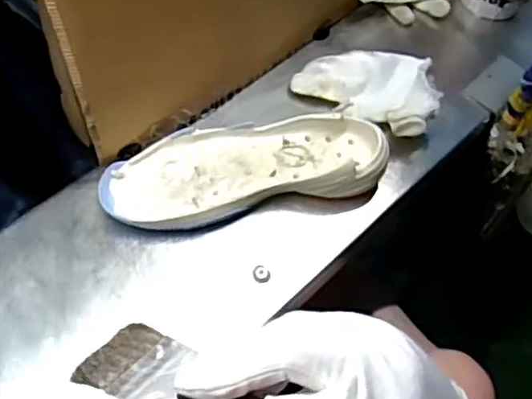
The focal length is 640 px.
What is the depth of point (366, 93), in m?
0.708
